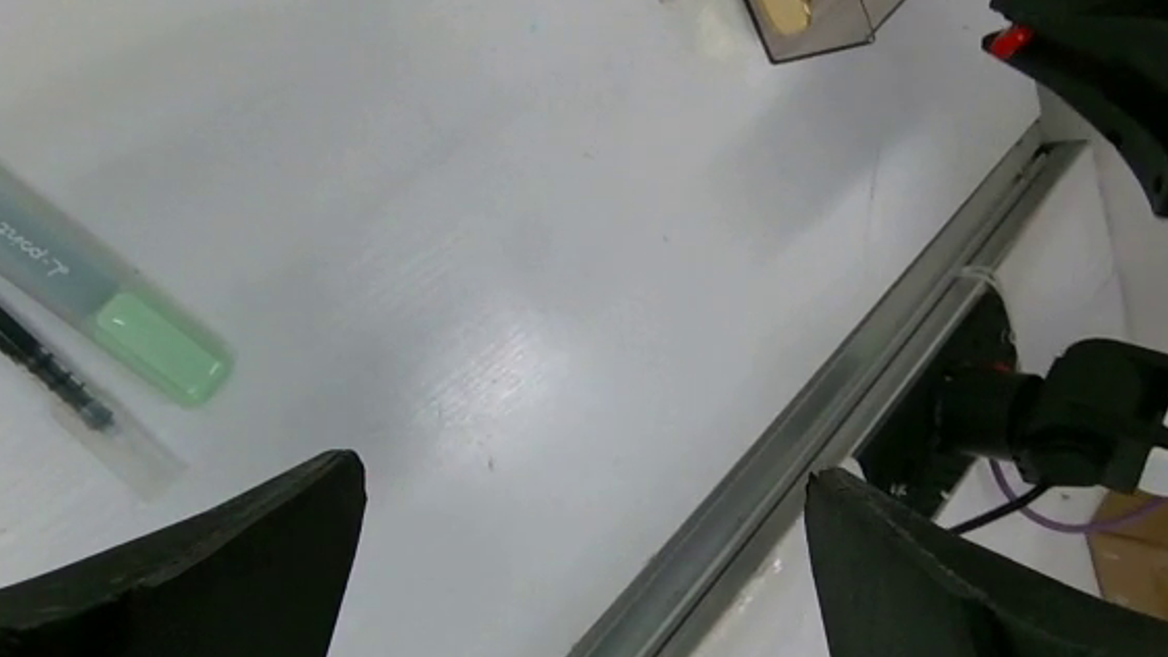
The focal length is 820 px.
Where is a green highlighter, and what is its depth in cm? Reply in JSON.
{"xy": [94, 285], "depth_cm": 26.1}
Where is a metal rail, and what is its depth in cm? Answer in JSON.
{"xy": [782, 483], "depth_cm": 50.4}
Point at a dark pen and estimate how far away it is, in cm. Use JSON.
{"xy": [32, 352], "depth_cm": 25.4}
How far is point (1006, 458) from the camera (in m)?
0.546
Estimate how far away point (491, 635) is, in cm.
38.0
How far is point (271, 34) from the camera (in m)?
0.291
